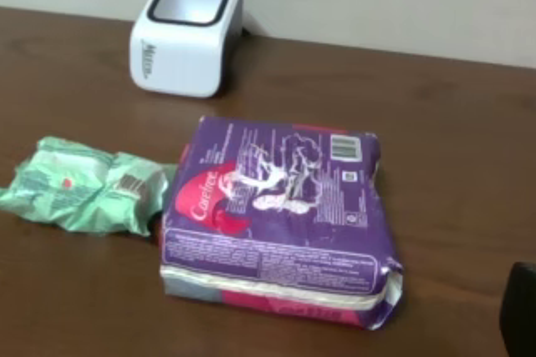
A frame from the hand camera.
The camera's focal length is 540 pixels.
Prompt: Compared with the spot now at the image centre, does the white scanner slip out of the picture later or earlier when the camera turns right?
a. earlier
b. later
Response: a

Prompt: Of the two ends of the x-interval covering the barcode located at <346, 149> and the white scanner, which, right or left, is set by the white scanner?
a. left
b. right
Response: a

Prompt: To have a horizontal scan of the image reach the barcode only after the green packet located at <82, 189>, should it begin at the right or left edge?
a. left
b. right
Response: a

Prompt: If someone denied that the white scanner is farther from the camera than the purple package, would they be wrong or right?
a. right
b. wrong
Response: b

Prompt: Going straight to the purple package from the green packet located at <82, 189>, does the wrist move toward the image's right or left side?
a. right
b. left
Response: a

